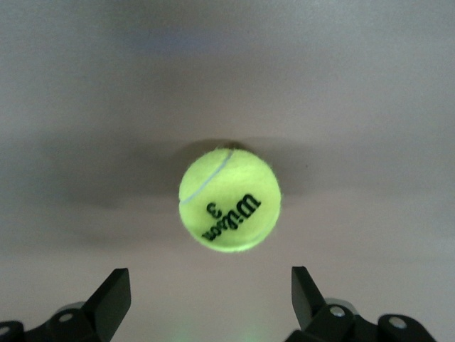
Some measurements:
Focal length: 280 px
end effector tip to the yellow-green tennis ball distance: 4.9 centimeters
